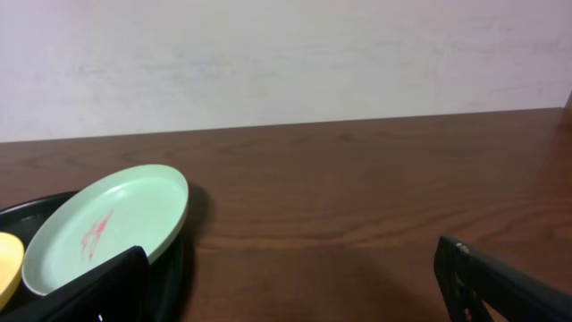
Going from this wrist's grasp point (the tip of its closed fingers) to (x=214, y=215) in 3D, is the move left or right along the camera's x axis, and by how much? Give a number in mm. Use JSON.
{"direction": "left", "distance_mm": 92}

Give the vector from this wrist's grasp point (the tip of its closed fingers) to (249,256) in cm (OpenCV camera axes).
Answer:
(-3.7, 7.2, 22.5)

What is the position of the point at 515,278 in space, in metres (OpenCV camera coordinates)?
(0.053, 0.027, 0.065)

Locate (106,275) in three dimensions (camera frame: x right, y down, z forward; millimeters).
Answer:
(-46, 30, 75)

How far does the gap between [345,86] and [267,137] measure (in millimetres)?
188

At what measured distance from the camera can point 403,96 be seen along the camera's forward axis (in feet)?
1.94

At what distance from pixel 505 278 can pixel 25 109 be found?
2.756 feet

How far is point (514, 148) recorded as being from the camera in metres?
0.48

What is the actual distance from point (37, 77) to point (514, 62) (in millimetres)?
949

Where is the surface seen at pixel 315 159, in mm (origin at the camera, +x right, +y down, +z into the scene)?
(55, 0, 493)

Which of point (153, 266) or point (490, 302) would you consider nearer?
point (490, 302)

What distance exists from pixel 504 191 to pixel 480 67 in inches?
11.72

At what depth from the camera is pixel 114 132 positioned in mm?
647

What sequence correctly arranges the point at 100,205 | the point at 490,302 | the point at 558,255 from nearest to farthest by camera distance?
the point at 490,302 < the point at 558,255 < the point at 100,205

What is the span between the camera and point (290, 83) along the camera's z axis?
584 mm

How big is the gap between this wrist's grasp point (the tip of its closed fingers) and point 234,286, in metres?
0.22

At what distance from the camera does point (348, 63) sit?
22.08 inches

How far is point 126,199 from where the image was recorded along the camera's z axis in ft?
1.27

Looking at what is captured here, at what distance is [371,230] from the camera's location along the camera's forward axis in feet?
1.12

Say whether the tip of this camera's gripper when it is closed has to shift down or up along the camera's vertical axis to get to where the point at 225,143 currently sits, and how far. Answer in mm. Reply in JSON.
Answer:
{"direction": "up", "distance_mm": 67}

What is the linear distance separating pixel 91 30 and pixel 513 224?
0.73 m

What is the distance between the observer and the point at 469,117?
598 mm

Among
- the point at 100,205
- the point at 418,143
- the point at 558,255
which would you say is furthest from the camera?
the point at 418,143

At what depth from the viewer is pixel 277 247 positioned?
1.076 ft

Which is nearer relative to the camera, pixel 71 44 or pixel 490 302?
pixel 490 302

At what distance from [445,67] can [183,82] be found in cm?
51.9

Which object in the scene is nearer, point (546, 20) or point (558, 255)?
point (558, 255)
